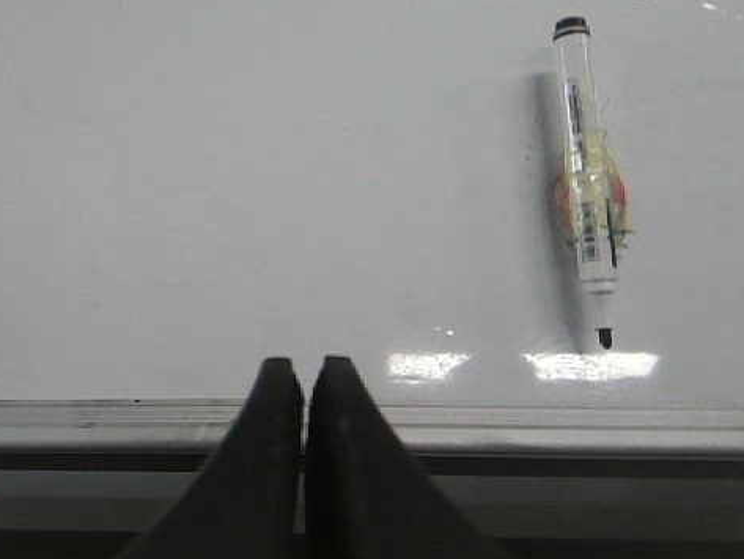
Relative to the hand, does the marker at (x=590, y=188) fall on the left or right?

Right

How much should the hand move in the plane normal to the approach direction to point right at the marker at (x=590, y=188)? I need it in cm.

Right 11.8 cm, down 3.6 cm

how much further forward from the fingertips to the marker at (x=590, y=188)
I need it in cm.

Roughly 19.5 cm

